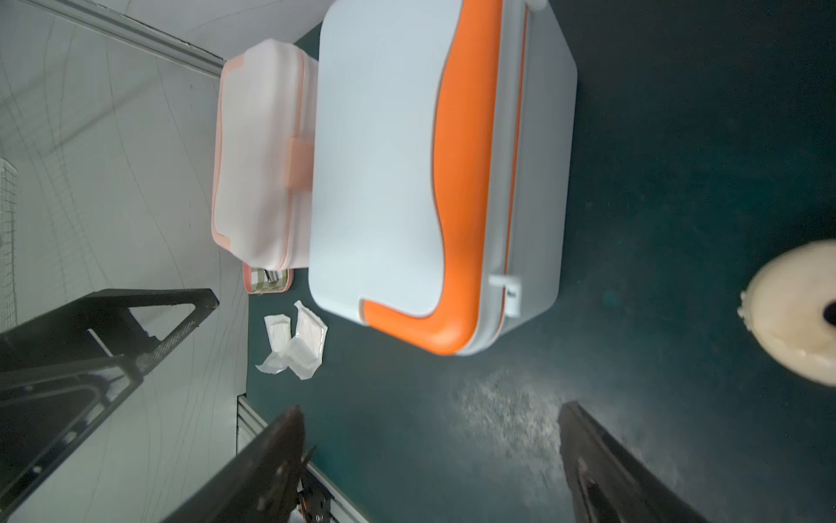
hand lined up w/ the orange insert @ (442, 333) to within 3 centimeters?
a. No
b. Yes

b

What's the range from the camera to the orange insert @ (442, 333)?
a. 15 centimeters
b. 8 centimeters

a

